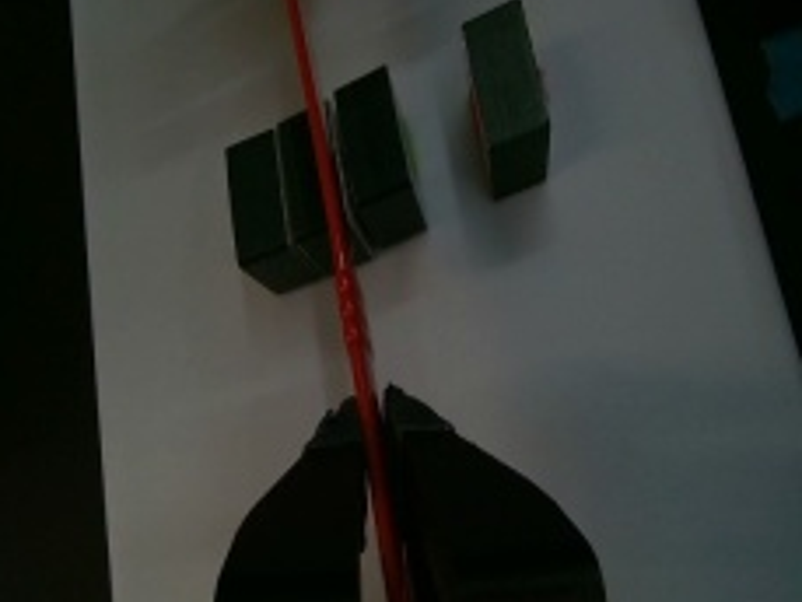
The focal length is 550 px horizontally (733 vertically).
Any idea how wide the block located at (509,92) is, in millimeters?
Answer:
It measures about 21 millimeters.
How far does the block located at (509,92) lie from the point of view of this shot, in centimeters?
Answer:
17.7 centimeters from the camera.
